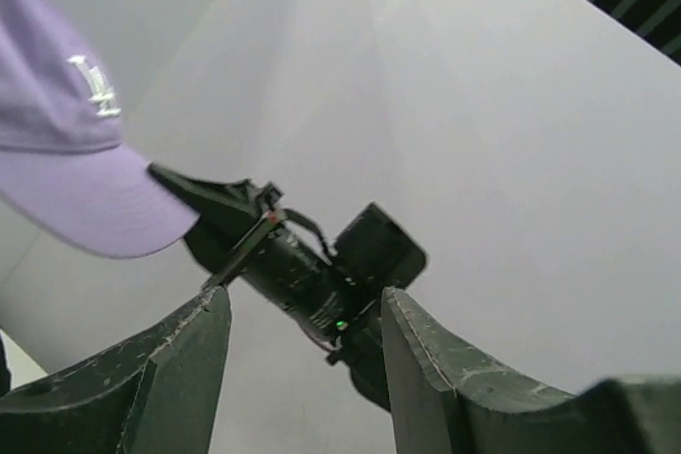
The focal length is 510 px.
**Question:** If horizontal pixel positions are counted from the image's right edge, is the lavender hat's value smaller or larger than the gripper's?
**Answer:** Larger

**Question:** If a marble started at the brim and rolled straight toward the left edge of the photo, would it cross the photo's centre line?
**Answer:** No

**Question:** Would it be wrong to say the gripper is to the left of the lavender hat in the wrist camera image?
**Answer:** Yes

